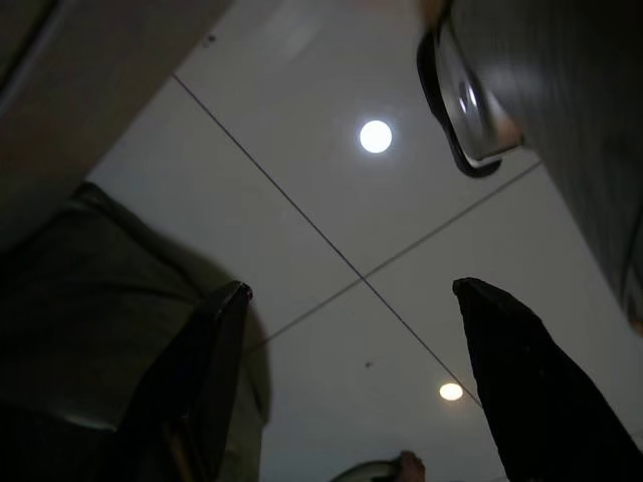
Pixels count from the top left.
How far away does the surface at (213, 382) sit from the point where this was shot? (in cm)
7.8 cm.
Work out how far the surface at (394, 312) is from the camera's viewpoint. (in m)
0.689 m.
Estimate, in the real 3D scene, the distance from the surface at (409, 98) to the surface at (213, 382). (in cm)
51.2 cm.
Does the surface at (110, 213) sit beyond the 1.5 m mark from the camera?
No.
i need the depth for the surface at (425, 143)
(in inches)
21.7 in.
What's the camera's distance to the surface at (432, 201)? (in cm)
58.9 cm.
